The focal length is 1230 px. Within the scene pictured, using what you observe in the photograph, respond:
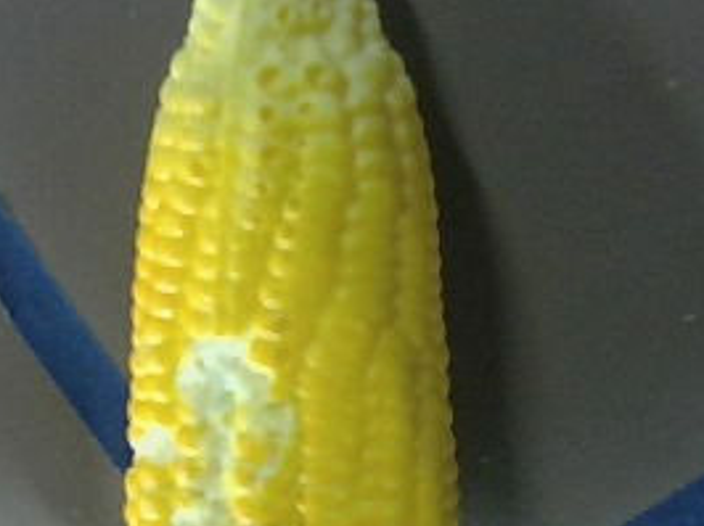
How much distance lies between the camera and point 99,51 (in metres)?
0.197

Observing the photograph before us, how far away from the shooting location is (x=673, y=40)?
7.78 inches

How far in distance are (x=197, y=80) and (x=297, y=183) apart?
0.021 meters

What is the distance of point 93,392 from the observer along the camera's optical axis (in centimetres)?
20.5

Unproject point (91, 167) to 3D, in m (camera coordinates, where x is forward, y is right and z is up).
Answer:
(0.200, -0.042, 0.015)

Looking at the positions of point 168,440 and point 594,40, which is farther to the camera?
point 594,40

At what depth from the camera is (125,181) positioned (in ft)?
0.657

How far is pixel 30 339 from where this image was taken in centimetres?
20.3

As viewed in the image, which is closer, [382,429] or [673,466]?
[382,429]

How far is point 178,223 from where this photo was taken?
6.55 inches

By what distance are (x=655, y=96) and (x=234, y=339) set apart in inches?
3.26

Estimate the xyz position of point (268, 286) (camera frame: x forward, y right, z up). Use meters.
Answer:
(0.161, -0.011, -0.003)

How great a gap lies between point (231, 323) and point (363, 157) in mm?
28

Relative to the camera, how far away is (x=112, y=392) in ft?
0.672

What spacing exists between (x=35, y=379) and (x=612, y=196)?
0.100 meters

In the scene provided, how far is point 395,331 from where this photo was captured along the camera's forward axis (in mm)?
164

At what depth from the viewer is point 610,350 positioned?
0.673 ft

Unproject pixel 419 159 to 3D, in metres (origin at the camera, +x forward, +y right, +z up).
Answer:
(0.170, 0.009, 0.014)

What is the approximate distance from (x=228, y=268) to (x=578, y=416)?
0.245 feet

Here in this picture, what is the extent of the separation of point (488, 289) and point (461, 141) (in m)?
0.025

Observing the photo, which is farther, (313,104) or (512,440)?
(512,440)
